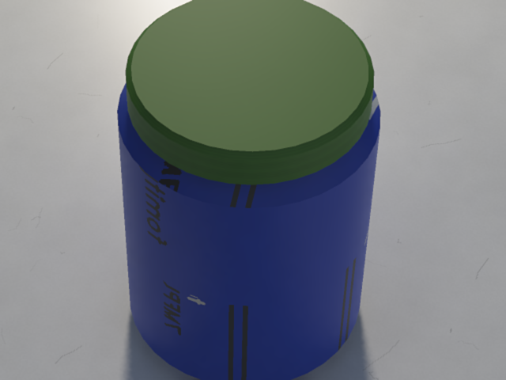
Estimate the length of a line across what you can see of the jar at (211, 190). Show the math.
Physical span ≈ 8.5 cm
Edges: (122, 190), (372, 190)
Span in pixels = 372 − 122 = 250 px
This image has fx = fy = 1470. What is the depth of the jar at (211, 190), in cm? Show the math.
Distance from the camera = focal length × physical span ÷ span in pixels = 1470 × 8.5 ÷ 250 = 50.0 cm
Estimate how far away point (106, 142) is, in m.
0.630
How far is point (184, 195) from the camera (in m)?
0.470
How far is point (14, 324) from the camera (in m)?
0.562
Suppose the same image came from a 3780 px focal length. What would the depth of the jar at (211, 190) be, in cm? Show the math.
Distance from the camera = focal length × physical span ÷ span in pixels = 3780 × 8.5 ÷ 250 = 128.5 cm
